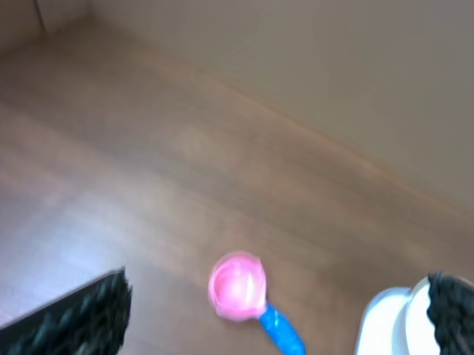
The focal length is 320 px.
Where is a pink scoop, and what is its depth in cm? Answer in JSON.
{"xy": [237, 286], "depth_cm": 43.4}
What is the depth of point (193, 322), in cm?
40.2
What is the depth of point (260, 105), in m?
0.656
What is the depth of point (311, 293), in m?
0.472
